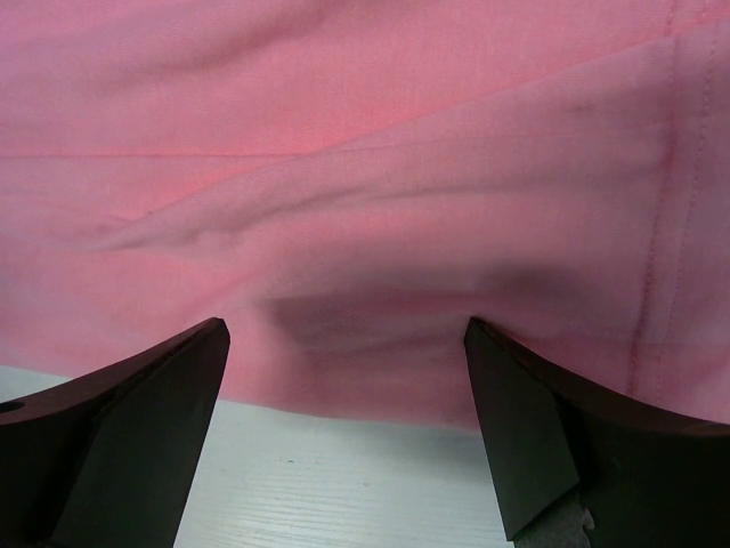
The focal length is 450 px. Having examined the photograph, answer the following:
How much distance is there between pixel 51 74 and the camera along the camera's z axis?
0.178 meters

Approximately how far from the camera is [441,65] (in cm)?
12.7

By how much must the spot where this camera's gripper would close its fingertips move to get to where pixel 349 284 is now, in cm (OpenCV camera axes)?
(0.1, -1.5, 0.8)

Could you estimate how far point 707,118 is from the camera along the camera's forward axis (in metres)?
0.109

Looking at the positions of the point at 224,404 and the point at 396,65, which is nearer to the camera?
the point at 396,65

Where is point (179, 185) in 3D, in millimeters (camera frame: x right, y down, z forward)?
(-73, -38, 175)

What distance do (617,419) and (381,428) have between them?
12.1cm

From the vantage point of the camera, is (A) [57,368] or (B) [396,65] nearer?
(B) [396,65]

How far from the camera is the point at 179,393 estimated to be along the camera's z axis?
110 mm

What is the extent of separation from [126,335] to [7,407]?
0.494ft

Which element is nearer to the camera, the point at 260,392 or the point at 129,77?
the point at 129,77

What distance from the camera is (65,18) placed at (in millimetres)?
165

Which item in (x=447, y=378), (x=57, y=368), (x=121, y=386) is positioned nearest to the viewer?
(x=121, y=386)

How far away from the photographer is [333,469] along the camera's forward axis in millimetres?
197

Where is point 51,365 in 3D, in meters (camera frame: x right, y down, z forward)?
(-0.172, 0.047, 0.242)

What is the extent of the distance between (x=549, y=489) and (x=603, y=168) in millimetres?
86

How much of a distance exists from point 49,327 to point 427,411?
201 millimetres

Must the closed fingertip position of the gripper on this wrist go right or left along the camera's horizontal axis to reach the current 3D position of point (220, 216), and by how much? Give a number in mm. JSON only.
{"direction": "left", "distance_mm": 48}

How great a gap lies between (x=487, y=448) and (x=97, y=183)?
0.614 feet

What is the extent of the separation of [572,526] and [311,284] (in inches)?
4.35

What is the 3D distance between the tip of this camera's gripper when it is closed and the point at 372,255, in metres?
0.027

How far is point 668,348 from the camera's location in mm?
133

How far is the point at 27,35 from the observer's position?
6.81 inches

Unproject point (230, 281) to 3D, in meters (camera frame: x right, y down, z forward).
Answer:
(-0.055, 0.000, 0.182)

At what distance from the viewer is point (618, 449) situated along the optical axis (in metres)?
0.062

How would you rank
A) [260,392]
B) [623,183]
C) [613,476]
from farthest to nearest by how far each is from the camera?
[260,392]
[623,183]
[613,476]

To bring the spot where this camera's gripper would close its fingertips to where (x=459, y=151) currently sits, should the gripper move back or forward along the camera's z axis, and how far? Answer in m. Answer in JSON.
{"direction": "back", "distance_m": 0.018}
